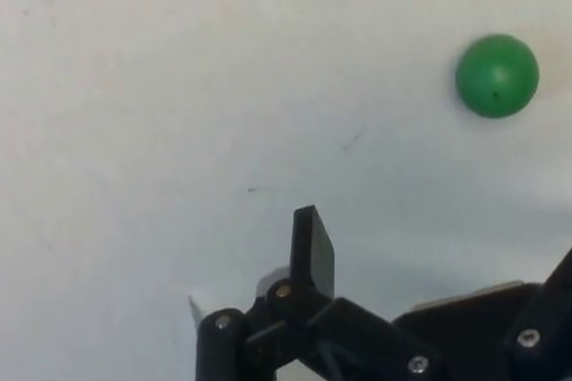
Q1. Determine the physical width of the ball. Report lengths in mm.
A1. 44

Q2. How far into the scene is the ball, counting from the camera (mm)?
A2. 398

